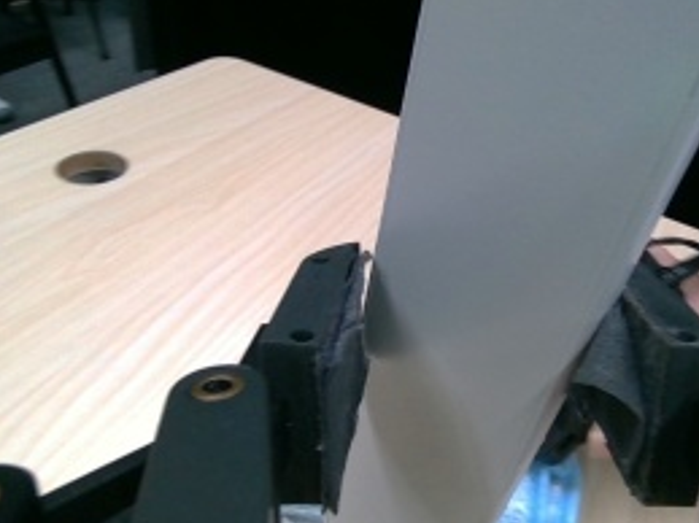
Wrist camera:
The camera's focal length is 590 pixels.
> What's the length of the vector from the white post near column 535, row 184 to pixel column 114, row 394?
roughly 0.283 m
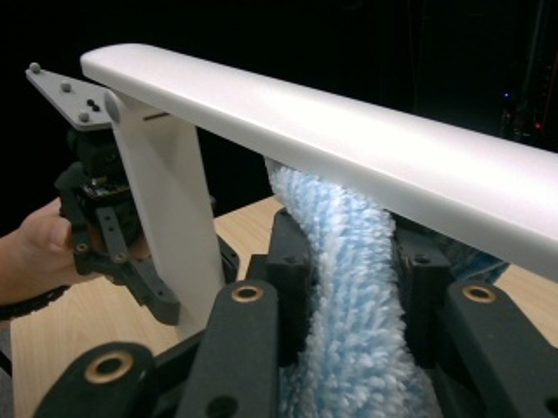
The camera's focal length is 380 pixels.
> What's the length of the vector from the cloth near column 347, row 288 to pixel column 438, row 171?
roughly 0.031 m
